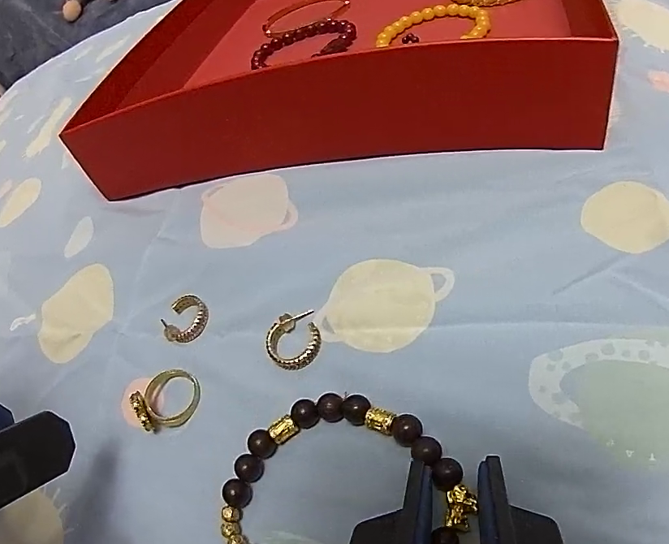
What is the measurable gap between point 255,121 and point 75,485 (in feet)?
0.497

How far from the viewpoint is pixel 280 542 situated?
122 mm

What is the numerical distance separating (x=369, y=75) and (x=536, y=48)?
5.6cm

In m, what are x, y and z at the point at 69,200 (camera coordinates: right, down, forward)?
(-0.162, -0.048, 0.273)

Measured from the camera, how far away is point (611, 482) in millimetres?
102

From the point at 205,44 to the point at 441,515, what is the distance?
0.331 m

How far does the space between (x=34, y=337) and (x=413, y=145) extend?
0.633 ft

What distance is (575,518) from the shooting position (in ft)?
0.328

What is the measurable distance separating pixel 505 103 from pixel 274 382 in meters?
0.121

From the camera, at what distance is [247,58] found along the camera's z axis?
303mm

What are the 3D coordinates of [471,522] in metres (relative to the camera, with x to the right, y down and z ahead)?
(0.032, 0.061, 0.109)

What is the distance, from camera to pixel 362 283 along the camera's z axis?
6.40 inches

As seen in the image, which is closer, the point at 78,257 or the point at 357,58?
the point at 357,58

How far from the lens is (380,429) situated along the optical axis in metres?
0.130

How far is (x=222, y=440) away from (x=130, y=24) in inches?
20.92

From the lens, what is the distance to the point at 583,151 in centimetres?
17.0

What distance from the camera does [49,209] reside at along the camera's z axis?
28.0cm

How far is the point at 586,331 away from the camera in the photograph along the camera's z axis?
0.420ft

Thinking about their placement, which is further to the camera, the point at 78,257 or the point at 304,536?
the point at 78,257

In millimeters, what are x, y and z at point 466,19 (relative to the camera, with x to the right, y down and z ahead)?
(66, -147, 258)

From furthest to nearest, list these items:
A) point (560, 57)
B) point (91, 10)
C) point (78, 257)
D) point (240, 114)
point (91, 10) > point (78, 257) > point (240, 114) > point (560, 57)

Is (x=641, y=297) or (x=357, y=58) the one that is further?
(x=357, y=58)

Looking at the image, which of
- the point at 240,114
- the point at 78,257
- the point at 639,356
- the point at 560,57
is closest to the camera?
the point at 639,356
